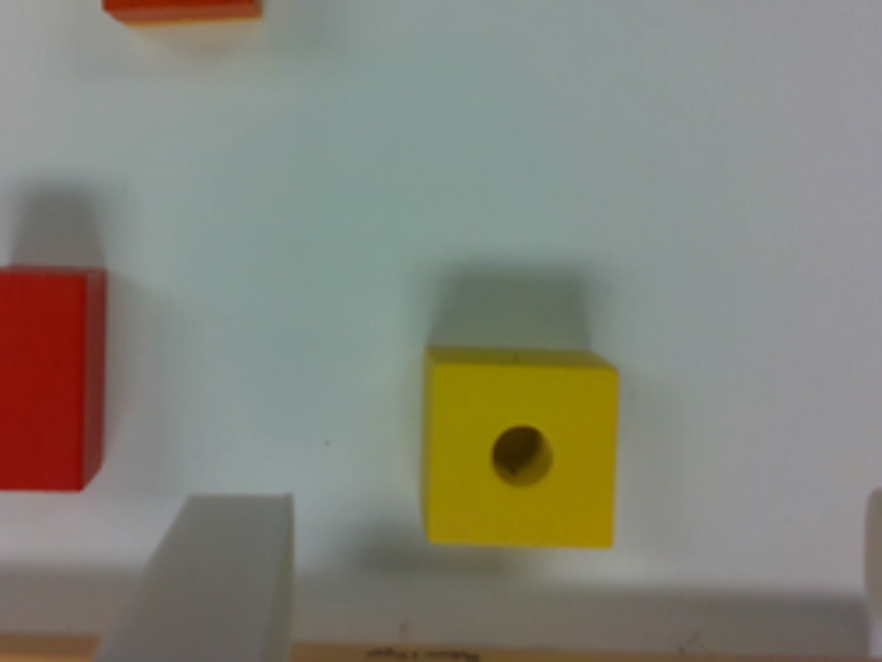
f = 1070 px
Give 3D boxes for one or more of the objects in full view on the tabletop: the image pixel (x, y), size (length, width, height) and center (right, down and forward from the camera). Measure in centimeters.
- yellow cube: [519, 443], [4.7, 4.7, 3.5], [1.8, 2.8, 29.3] cm

